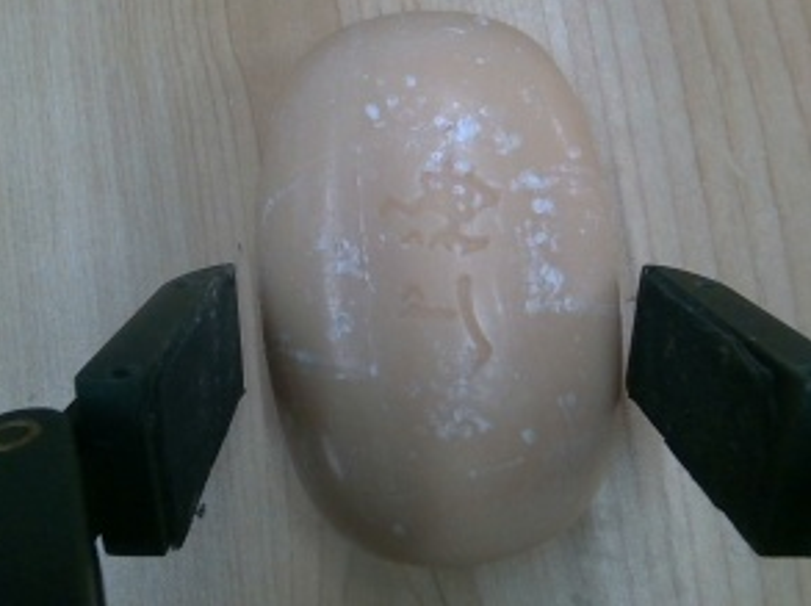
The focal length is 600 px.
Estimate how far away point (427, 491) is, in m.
0.076
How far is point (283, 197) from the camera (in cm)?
8.1
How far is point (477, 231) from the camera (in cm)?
7.6
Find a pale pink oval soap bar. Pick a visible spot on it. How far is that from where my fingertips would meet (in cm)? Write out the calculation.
Where the fingertips would meet: at (436, 308), depth ≈ 11.2 cm
Pale pink oval soap bar: at (441, 222), depth ≈ 7.6 cm
Forward = object depth − fingertip depth = 7.6 − 11.2 = -3.6 cm
Right of the fingertips ≈ -0.2 cm
Down from the fingertips ≈ -1.3 cm
Distance = √(forward² + right² + down²) = √((-3.6)² + (-0.2)² + (-1.3)²) = 3.8 cm
